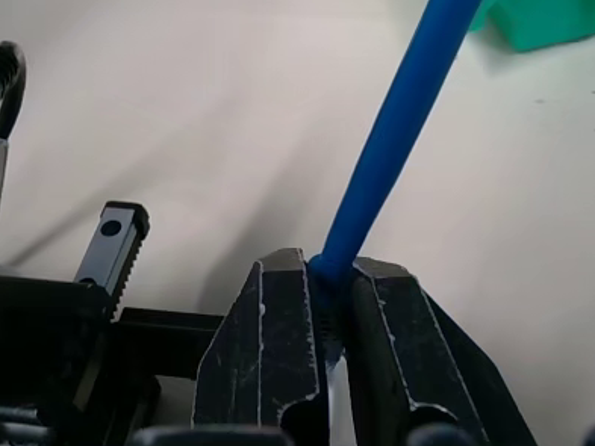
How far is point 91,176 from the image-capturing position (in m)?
0.24

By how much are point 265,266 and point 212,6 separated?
0.809ft

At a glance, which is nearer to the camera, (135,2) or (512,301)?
(512,301)

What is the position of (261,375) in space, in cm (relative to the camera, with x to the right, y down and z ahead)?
(-0.4, 1.7, 6.7)

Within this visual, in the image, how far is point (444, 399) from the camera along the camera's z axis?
6.7 cm

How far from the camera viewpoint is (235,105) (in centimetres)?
25.4

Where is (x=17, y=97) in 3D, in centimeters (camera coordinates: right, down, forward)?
(-6.9, -3.1, 14.8)

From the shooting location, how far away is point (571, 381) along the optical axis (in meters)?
0.15

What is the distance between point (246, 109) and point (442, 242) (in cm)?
10.4

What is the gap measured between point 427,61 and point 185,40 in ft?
0.78

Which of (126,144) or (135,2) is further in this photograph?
(135,2)

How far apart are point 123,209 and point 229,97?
0.339 feet

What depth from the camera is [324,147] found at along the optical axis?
228mm

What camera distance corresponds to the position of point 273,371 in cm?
6.7

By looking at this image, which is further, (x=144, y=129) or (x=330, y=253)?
(x=144, y=129)

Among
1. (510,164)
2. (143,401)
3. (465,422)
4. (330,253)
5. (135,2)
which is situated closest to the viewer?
(465,422)

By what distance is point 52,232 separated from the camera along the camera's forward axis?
0.744 feet

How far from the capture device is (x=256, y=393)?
0.214ft

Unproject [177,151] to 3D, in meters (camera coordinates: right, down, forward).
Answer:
(-0.048, -0.028, 0.243)

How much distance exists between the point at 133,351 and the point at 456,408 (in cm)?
10.9

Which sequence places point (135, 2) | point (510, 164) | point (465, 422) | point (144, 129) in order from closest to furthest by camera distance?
point (465, 422) → point (510, 164) → point (144, 129) → point (135, 2)

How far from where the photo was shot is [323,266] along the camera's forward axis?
9.7 cm

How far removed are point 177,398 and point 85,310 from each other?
0.05 m
